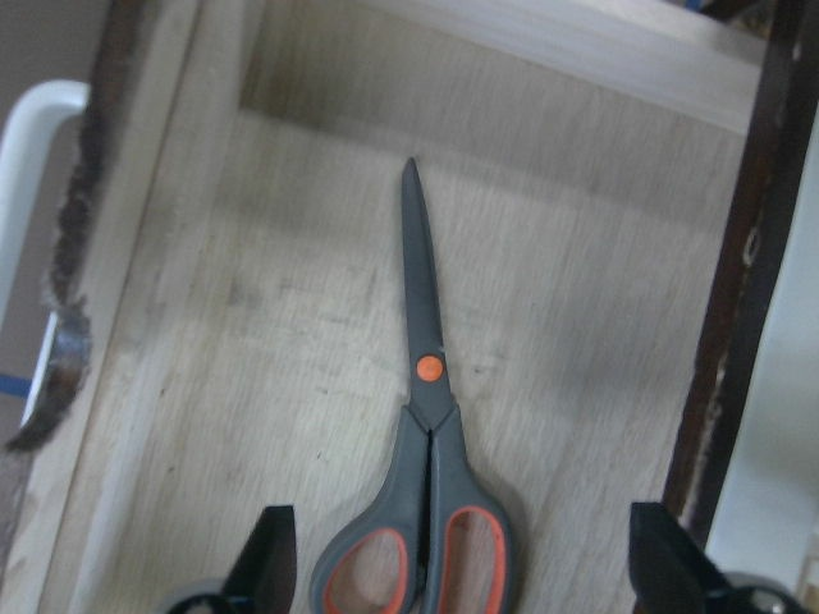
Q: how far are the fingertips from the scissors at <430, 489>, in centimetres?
That's about 10.2 cm.
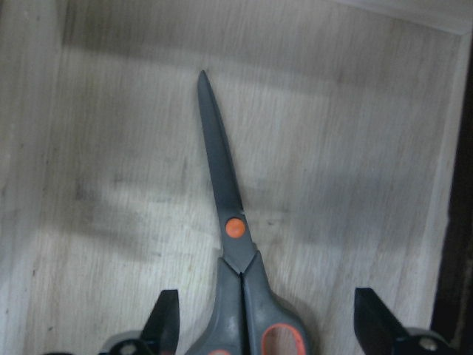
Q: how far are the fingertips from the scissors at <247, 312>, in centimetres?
That's about 2.4 cm.
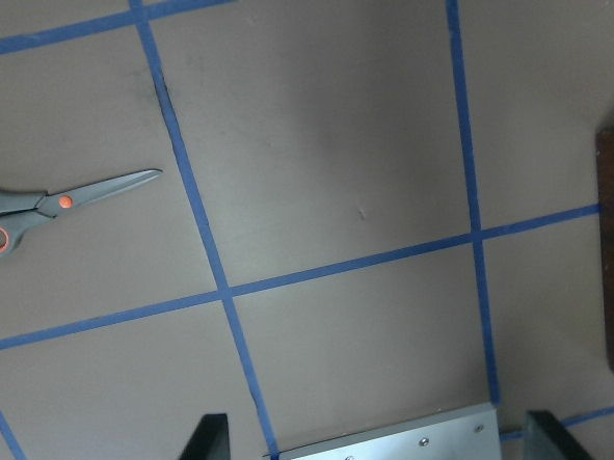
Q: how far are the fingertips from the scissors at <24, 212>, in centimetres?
That's about 36.7 cm.
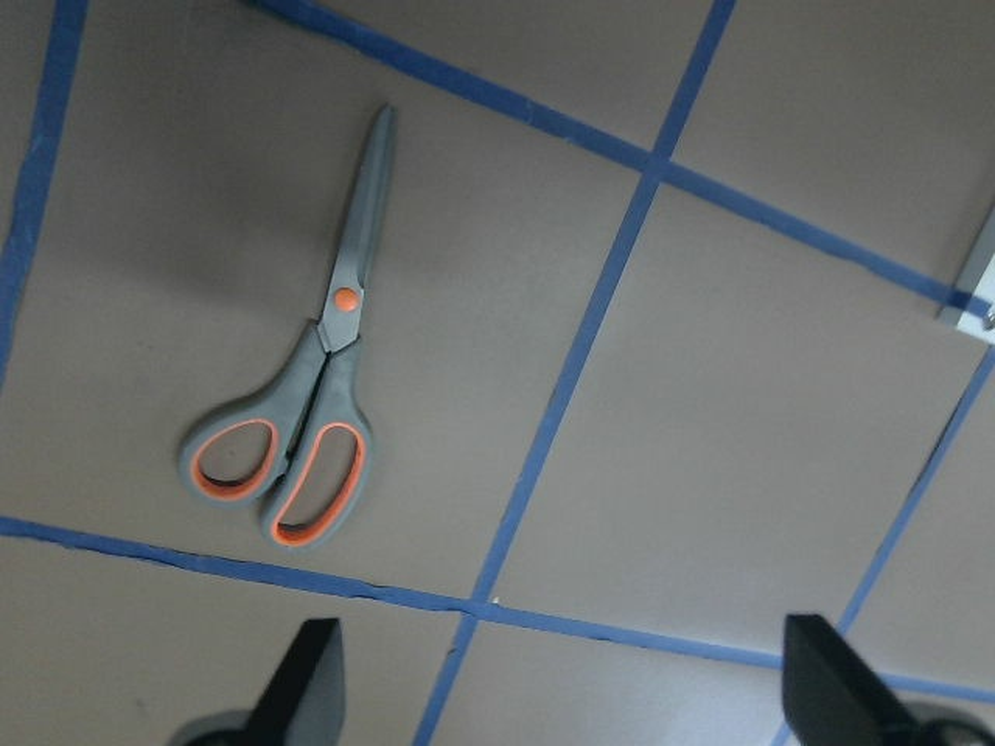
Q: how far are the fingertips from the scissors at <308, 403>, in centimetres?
That's about 19.4 cm.
